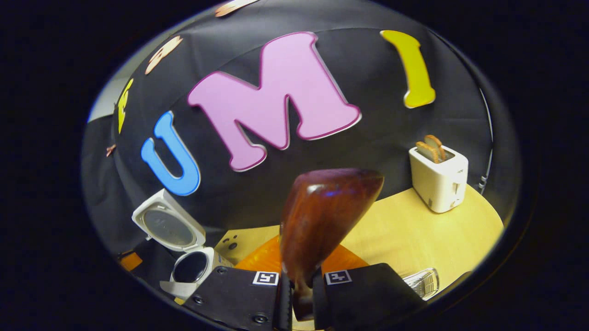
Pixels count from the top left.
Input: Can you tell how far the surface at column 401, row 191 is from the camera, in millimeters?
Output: 439 mm.
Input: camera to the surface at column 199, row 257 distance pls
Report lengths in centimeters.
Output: 30.3 cm.
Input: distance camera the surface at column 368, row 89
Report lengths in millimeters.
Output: 261 mm.
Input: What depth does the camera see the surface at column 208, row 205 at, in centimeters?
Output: 48.9 cm.
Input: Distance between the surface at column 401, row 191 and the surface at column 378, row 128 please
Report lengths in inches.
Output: 11.9 in.
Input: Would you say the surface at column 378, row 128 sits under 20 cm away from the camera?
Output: No.
